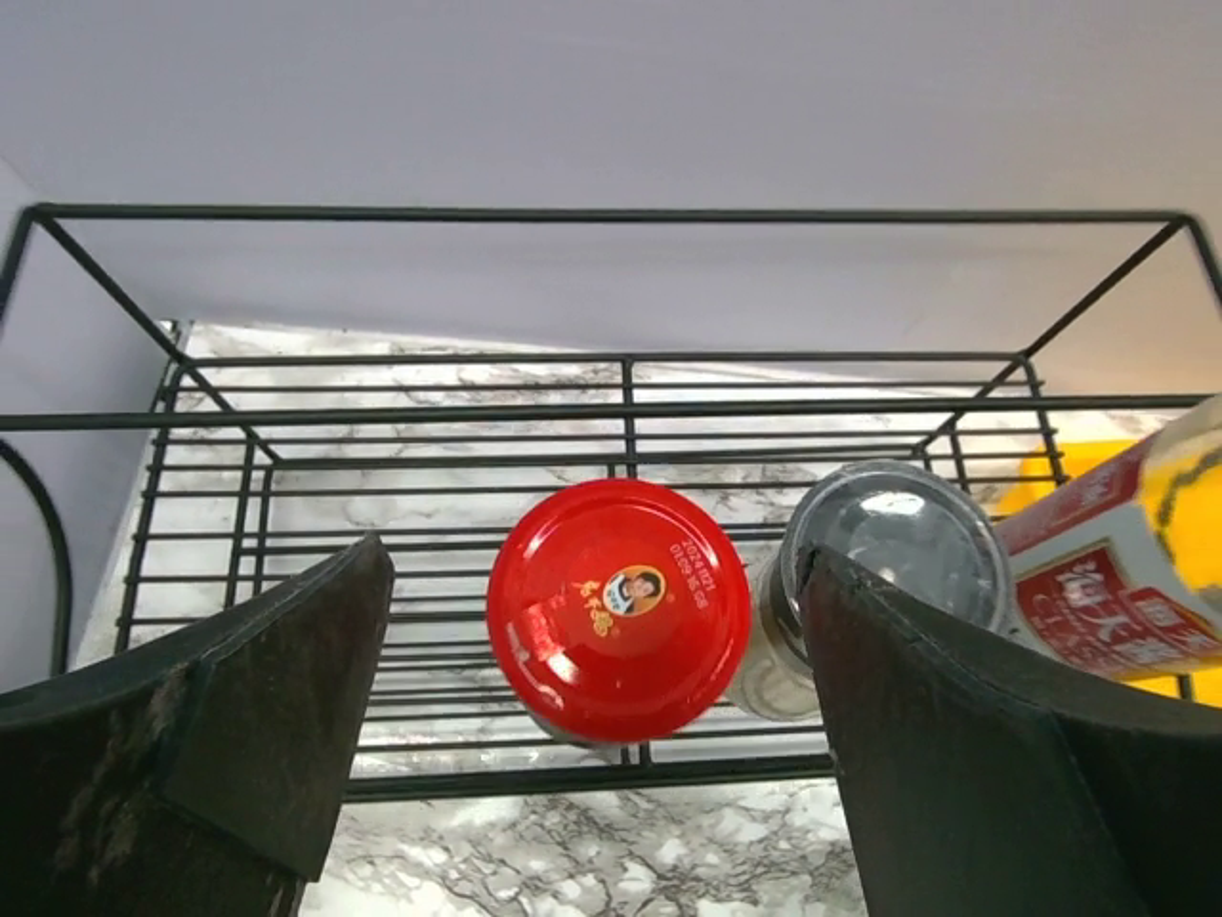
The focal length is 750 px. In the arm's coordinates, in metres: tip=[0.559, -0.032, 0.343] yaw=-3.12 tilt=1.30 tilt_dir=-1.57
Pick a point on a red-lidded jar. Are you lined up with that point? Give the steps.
Red-lidded jar: pixel (617, 587)
Where the gripper would land if it went straight down: (577, 604)
Offset right in the picture: about 0.010 m
Offset up in the picture: about 0.005 m
Picture right, in the arm's axes = (cos(yaw), sin(yaw)) = (cos(-3.12), sin(-3.12)) = (-1.000, -0.022)
Picture up, in the arm's axes = (-sin(yaw), cos(yaw)) = (0.022, -1.000)
Move = offset right * picture right + offset up * picture up = 0.010 * (-1.000, -0.022) + 0.005 * (0.022, -1.000) = (-0.010, -0.005) m
New position = tip + move = (0.559, -0.032) + (-0.010, -0.005) = (0.549, -0.037) m
Distance to move = sqrt((-0.010)^2 + (-0.005)^2) = 0.011 m
Lined up (within 0.02 m)? 0.011 < 0.02, so yes
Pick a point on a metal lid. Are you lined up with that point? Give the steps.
Metal lid: pixel (892, 516)
Where the gripper would land if it went straight down: (577, 604)
Offset right in the picture: about 0.086 m
Offset up in the picture: about 0.026 m
Picture right, in the arm's axes = (cos(yaw), sin(yaw)) = (cos(-3.12), sin(-3.12)) = (-1.000, -0.022)
Picture up, in the arm's axes = (-sin(yaw), cos(yaw)) = (0.022, -1.000)
Move = offset right * picture right + offset up * picture up = 0.086 * (-1.000, -0.022) + 0.026 * (0.022, -1.000) = (-0.085, -0.028) m
New position = tip + move = (0.559, -0.032) + (-0.085, -0.028) = (0.474, -0.060) m
Distance to move = sqrt((-0.085)^2 + (-0.028)^2) = 0.089 m
Lined up (within 0.02 m)? 0.089 >= 0.02, so no
